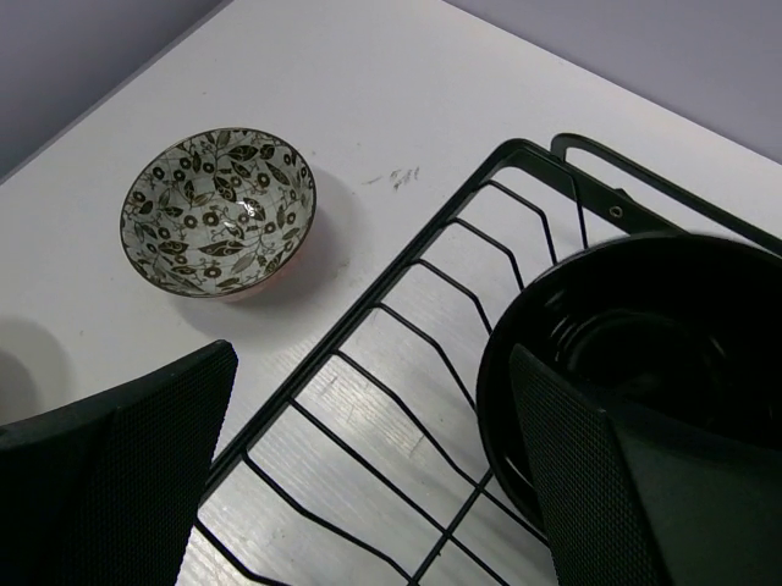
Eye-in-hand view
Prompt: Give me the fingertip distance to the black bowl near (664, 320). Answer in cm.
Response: 10.9 cm.

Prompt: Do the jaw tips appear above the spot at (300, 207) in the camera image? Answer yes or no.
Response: No.

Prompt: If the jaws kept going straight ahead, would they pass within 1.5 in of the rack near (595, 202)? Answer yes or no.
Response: No.

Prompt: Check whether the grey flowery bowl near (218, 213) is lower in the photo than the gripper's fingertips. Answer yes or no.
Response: No.

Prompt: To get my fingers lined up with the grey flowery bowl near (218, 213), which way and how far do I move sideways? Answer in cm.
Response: 11.5 cm left.

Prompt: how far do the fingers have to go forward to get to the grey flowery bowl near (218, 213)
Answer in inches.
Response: 6.8 in.

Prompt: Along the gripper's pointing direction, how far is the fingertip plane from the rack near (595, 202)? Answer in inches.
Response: 3.1 in.

